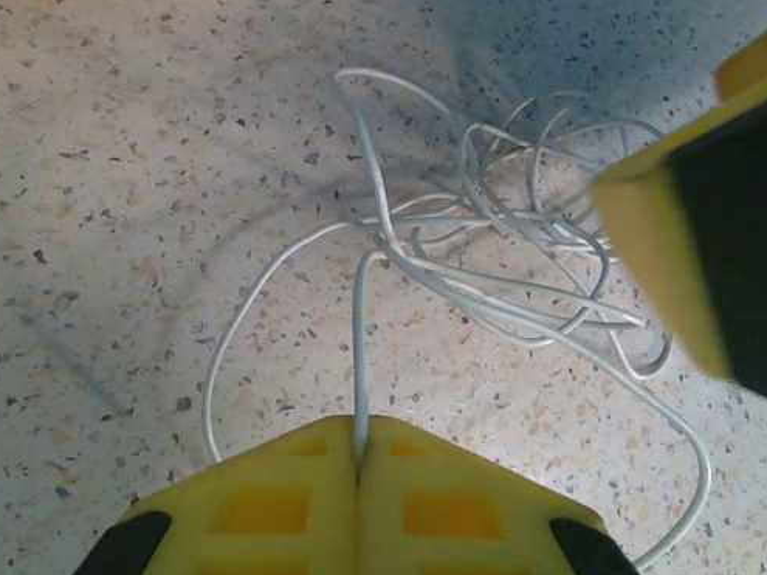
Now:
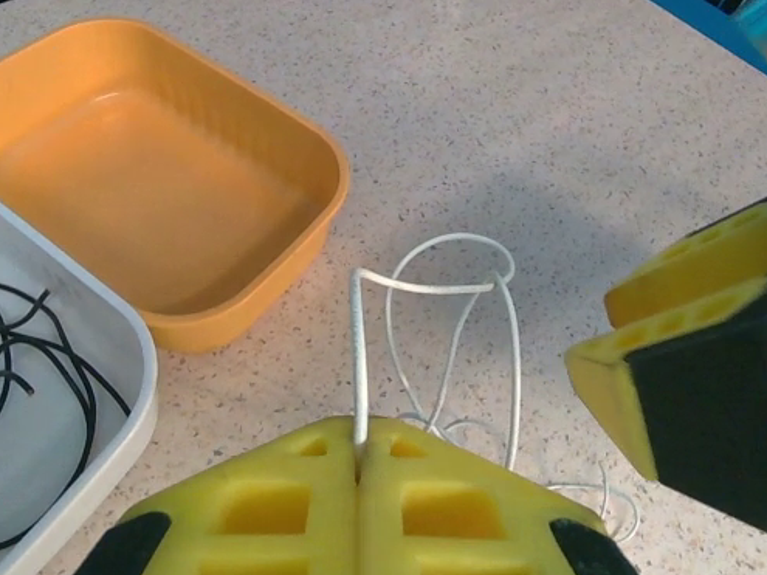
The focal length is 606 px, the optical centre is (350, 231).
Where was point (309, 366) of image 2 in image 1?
[159, 70]
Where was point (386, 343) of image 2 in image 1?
[335, 55]
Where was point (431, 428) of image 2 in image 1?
[399, 241]
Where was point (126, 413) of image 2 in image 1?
out of view
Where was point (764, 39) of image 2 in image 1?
moved
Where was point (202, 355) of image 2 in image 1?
out of view
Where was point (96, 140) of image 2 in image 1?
out of view
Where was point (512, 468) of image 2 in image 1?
[535, 337]
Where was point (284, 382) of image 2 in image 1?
[96, 93]
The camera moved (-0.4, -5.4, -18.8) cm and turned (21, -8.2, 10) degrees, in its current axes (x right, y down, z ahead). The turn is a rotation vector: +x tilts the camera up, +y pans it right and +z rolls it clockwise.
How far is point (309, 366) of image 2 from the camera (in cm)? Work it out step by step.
Same point in image 1: (159, 70)
Lens distortion: small
Corrected for the turn = (159, 70) rotated by (-21, 8.2, -10) degrees = (249, 323)
Disparity in x = 249 - 309 = -60 px
Pixels from centre = 249 - 350 = -101 px
Depth = (focal length · move right - pixels from centre · move ahead) / disparity = (606 · (-0.4) - (-101) · (-18.8)) / (-60) = (-242.4 - 1898.8) / (-60) = -2141.2 / (-60) = 35.7 cm
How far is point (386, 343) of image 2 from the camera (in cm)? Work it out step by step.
Same point in image 1: (335, 55)
Lens distortion: small
Corrected for the turn = (335, 55) rotated by (-21, 8.2, -10) degrees = (411, 278)
Disparity in y = 278 - 343 = -65 px
Pixels from centre = 278 - 231 = 47 px
Depth = (focal length · move down - pixels from centre · move ahead) / disparity = (606 · (-5.4) - 47 · (-18.8)) / (-65) = (-3272.4 - (-883.6)) / (-65) = -2388.8 / (-65) = 36.8 cm
